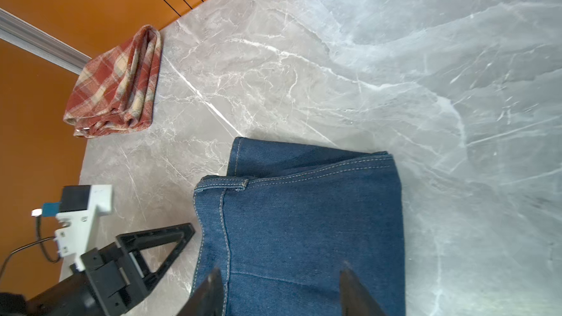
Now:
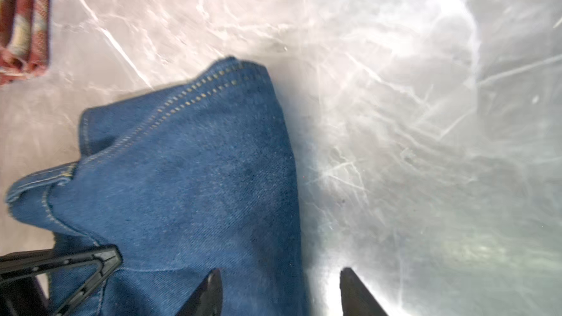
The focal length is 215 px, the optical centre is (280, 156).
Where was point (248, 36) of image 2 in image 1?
[325, 114]
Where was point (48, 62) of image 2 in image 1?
[152, 121]
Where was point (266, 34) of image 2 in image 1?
[338, 114]
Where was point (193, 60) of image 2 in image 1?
[284, 126]
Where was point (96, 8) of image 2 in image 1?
[201, 88]
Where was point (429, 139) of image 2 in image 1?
[444, 174]
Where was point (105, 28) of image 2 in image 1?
[208, 102]
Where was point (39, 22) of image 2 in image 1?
[150, 95]
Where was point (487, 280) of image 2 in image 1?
[488, 250]
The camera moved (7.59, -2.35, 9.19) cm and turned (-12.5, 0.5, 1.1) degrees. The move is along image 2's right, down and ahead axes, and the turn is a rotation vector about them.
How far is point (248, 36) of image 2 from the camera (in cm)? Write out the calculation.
Same point in image 1: (325, 114)
Lens distortion: small, but non-square pixels can throw off triangulation
Estimated depth ≈ 16.1 cm
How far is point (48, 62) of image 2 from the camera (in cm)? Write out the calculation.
Same point in image 1: (152, 121)
Lens distortion: small
Corrected for the turn = (152, 121) rotated by (12.5, -0.5, -1.1) degrees = (140, 73)
Shift in x = 140 - 48 = 92 px
Pixels from centre = 140 - 280 = -140 px
Depth = (focal length × move right - pixels from centre × move ahead) / shift = (215 × 7.59 - (-140) × 9.19) / 92 = (1631.85 - (-1286.6)) / 92 = 2918.45 / 92 = 31.7 cm
